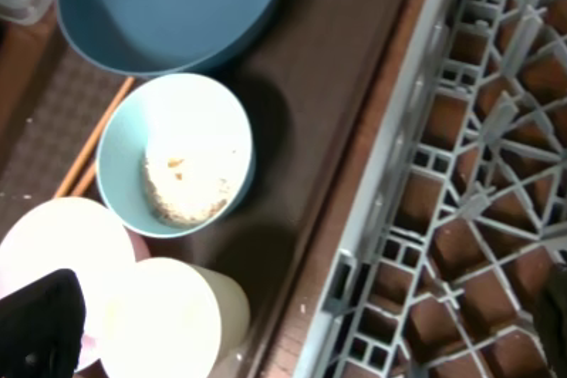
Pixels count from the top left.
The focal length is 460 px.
<question>how far forward must the claw go to be level with the light blue bowl at (x=182, y=110)
In centimetres, please.</question>
<answer>26.3</answer>
<question>Can you see if the light blue bowl at (x=182, y=110) is left of the fingertips?</question>
<answer>Yes</answer>
